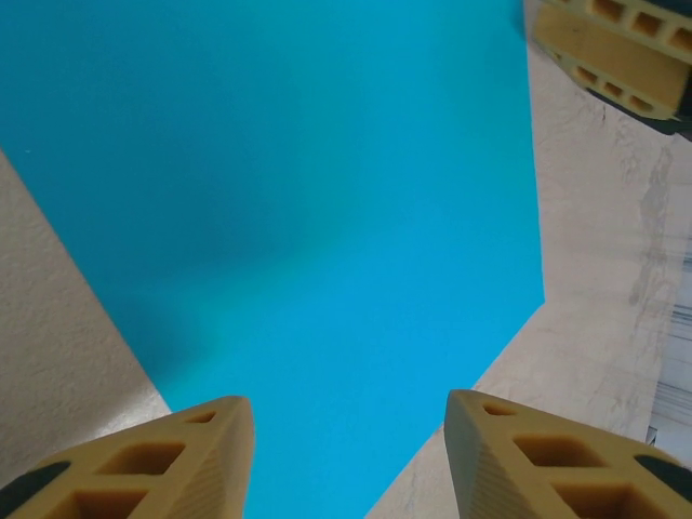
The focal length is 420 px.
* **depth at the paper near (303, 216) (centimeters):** 12.3
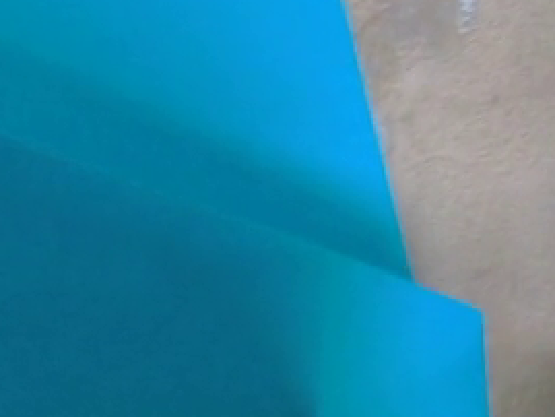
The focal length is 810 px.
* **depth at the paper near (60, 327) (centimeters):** 7.8
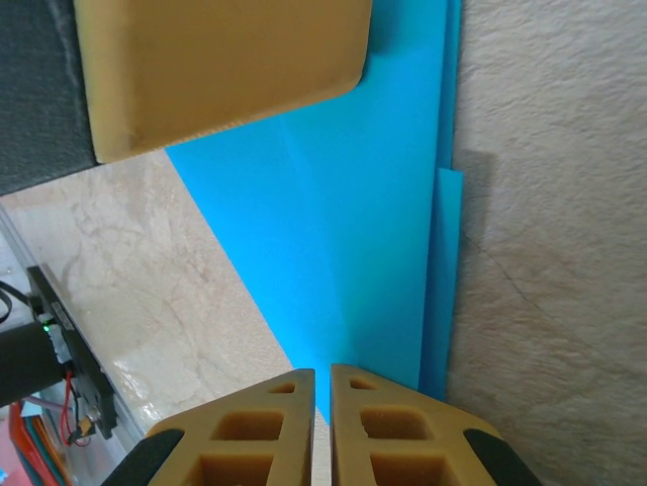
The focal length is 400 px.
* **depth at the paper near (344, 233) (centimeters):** 8.5
